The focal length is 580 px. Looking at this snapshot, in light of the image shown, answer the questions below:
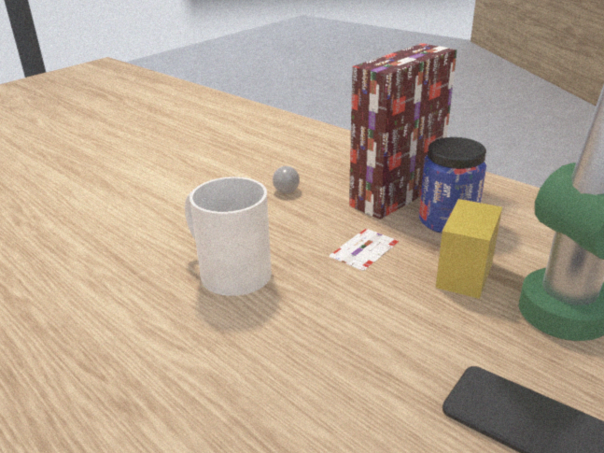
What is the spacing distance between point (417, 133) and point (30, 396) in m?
0.59

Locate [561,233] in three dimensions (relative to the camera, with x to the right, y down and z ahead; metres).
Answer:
(0.256, 0.006, 0.592)

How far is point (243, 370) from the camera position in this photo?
586 millimetres

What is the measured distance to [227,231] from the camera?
64.4 cm

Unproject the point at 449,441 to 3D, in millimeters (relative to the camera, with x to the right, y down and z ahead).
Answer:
(128, 186, 512)

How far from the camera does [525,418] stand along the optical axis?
1.714 feet

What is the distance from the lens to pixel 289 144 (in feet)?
3.54

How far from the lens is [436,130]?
853 millimetres

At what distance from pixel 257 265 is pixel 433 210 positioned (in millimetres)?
259

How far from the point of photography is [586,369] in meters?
0.58

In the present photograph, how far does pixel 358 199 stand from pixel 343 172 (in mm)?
131

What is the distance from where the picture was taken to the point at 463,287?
2.235 ft

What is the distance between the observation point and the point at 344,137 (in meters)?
1.10

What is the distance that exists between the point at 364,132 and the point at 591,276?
1.094 feet

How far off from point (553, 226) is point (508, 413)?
0.19 m

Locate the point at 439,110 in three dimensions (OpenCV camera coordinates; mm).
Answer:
(194, -165, 839)

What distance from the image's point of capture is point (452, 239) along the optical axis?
65.7cm
